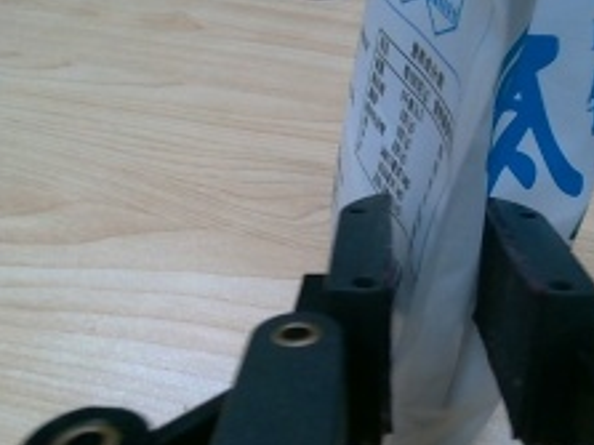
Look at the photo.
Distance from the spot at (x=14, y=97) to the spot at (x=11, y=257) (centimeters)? 11.6cm
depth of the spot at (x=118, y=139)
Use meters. 0.281m
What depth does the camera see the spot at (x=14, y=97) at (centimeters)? 31.1cm
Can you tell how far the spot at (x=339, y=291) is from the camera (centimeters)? 7.5cm
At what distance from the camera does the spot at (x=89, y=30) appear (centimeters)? 36.3cm
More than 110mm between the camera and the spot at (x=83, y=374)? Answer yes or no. Yes
